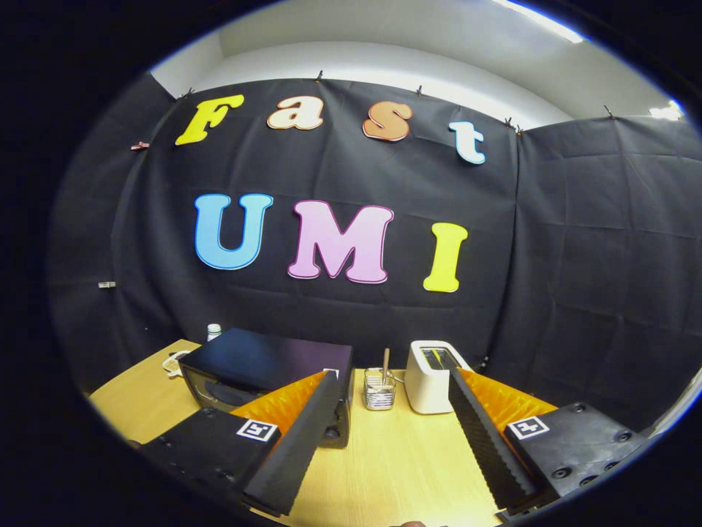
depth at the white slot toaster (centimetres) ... 45.2
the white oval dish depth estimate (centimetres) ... no white oval dish visible
